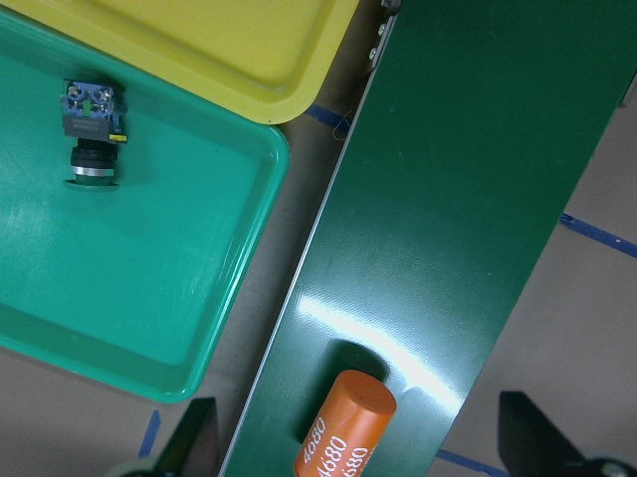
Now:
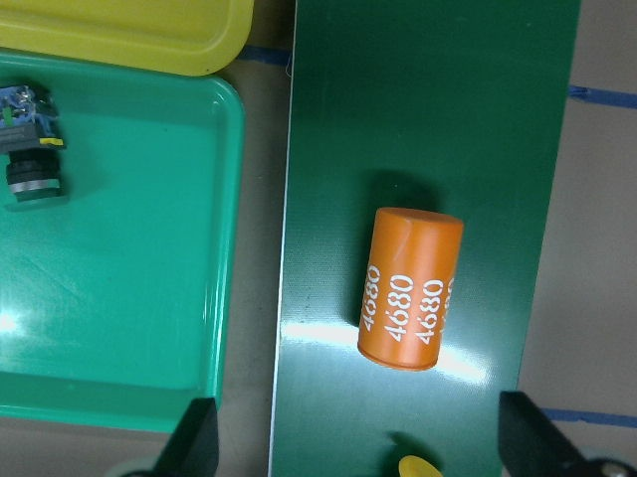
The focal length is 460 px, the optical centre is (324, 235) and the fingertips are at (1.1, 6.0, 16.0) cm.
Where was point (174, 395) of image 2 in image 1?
[161, 367]
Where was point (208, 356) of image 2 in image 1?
[200, 344]
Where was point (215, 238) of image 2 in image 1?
[234, 252]
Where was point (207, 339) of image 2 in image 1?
[203, 331]
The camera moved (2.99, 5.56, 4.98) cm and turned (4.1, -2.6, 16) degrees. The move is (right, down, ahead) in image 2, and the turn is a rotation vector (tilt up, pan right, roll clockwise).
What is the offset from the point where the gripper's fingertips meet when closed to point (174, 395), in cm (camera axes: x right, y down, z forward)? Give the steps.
In image 1: (161, 367)
Lens distortion: small
Corrected for the turn = (161, 367) rotated by (-4.1, 2.6, -16) degrees = (227, 439)
Parallax in x = 227 − 174 = 53 px
Pixels from centre = 227 − 324 = -97 px
Depth = (focal length × move right − pixels from centre × move ahead) ÷ parallax = (460 × 2.99 − (-97) × 4.98) ÷ 53 = (1375.4 − (-483.06)) ÷ 53 = 1858.46 ÷ 53 = 35.1 cm
Right of the camera = (x − centre x) × depth ÷ focal length = (174 − 324) × 35.1 ÷ 460 = -11.4 cm
Down from the camera = (y − centre y) × depth ÷ focal length = (395 − 235) × 35.1 ÷ 460 = 12.2 cm
Offset = (right, down, depth) − fingertips = (-11.4, 12.2, 35.1) − (1.1, 6.0, 16.0) = (-12.5, 6.2, 19.1) cm
Between the fingers? no
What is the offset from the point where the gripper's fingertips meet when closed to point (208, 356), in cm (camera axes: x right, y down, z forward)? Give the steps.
In image 1: (200, 344)
Lens distortion: small
Corrected for the turn = (200, 344) rotated by (-4.1, 2.6, -16) degrees = (259, 406)
Parallax in x = 259 − 208 = 51 px
Pixels from centre = 259 − 324 = -65 px
Depth = (focal length × move right − pixels from centre × move ahead) ÷ parallax = (460 × 2.99 − (-65) × 4.98) ÷ 51 = (1375.4 − (-323.7)) ÷ 51 = 1699.1 ÷ 51 = 33.3 cm
Right of the camera = (x − centre x) × depth ÷ focal length = (208 − 324) × 33.3 ÷ 460 = -8.4 cm
Down from the camera = (y − centre y) × depth ÷ focal length = (356 − 235) × 33.3 ÷ 460 = 8.8 cm
Offset = (right, down, depth) − fingertips = (-8.4, 8.8, 33.3) − (1.1, 6.0, 16.0) = (-9.5, 2.8, 17.3) cm
Between the fingers? no
